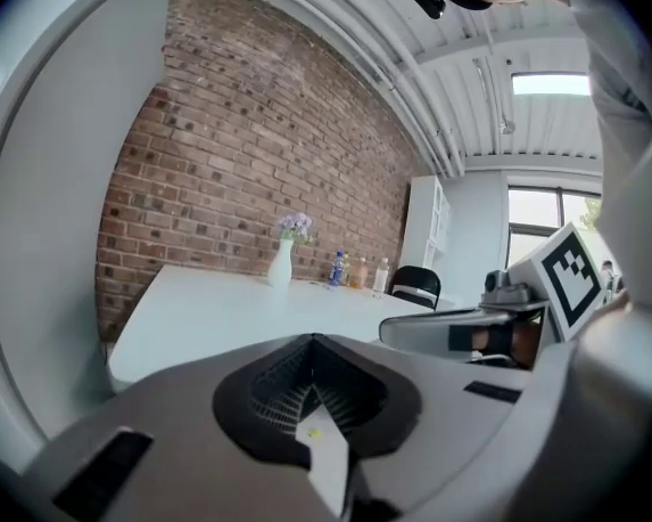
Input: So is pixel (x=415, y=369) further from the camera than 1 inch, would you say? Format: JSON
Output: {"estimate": true}
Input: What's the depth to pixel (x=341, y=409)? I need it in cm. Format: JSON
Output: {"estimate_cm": 7.6}
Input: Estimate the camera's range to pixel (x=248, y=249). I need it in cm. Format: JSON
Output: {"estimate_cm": 76.6}
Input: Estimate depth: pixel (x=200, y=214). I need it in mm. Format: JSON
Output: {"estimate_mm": 598}
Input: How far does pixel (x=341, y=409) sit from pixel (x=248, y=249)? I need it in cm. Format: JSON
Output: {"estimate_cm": 79.6}
